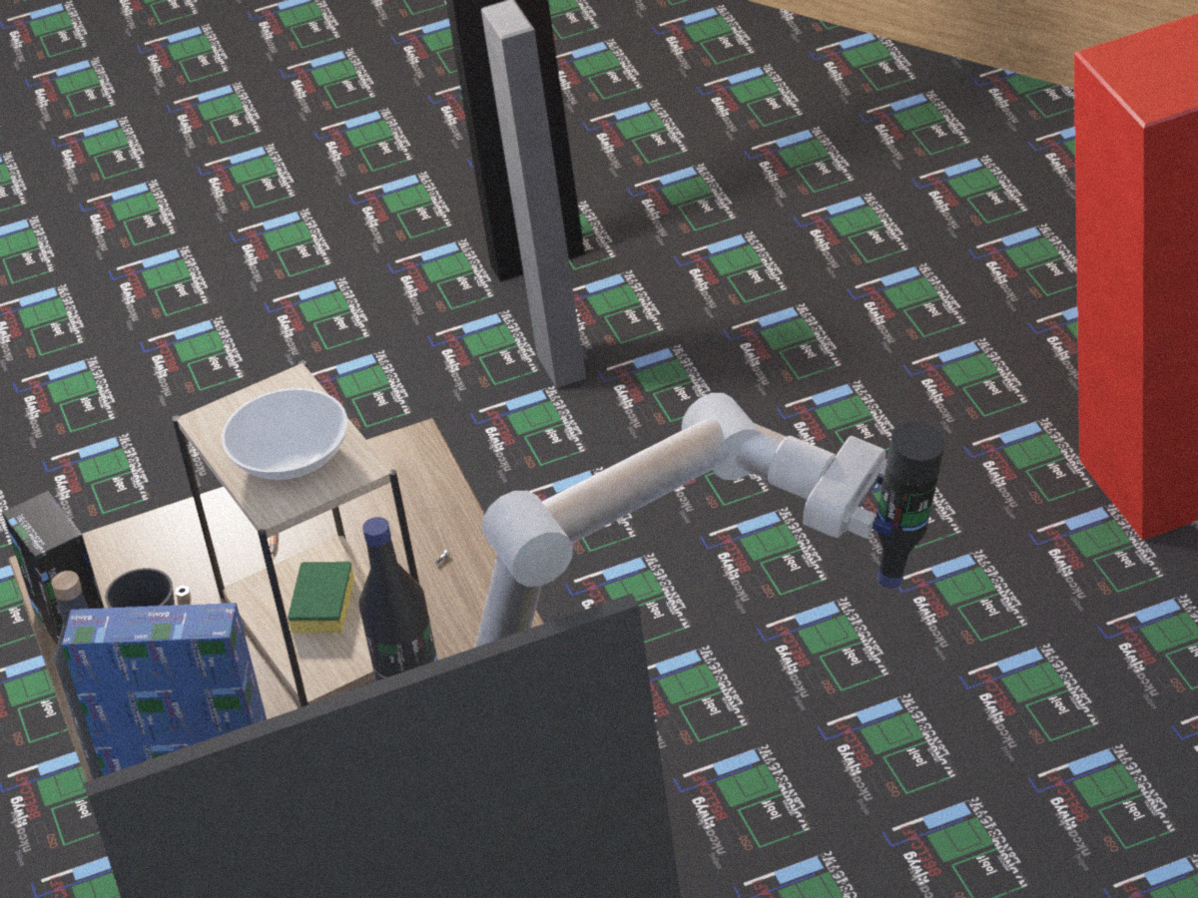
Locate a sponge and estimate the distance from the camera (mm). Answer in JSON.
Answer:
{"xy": [320, 597], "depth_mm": 3804}

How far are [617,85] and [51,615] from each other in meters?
2.60

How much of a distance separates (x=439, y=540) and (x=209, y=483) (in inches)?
60.11

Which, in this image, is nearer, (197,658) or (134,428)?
(197,658)

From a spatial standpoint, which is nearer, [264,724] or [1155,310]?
[264,724]

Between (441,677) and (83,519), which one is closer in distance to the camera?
(441,677)

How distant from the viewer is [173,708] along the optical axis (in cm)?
348.6

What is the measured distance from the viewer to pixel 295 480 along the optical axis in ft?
11.77

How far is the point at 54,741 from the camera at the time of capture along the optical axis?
4.95 m

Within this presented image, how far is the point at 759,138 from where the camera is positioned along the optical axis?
5.94 m

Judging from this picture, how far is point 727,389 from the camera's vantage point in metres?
5.40

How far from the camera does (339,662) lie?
3756 mm

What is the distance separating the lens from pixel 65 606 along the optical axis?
3497 millimetres

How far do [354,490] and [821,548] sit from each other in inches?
64.94

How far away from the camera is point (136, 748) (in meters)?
3.53

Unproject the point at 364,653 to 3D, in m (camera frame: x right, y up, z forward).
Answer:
(-0.281, -0.245, 3.763)

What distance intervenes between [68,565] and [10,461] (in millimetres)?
1769

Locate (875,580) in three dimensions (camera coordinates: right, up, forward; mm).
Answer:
(441, -210, 5013)

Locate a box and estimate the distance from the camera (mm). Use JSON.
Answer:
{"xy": [48, 556], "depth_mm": 3729}
